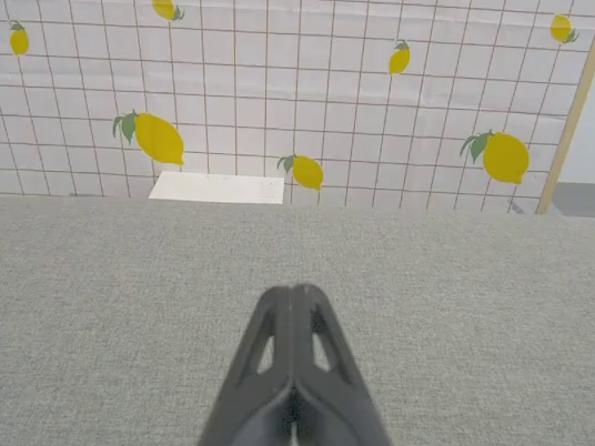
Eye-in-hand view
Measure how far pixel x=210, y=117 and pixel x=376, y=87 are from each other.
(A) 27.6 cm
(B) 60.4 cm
A
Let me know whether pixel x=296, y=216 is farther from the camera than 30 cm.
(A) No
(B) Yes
B
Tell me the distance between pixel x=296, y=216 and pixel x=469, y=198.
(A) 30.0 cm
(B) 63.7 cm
B
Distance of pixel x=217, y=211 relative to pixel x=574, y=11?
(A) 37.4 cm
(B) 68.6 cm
B
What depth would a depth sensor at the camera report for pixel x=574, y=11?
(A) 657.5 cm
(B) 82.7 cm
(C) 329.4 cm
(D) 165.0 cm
B
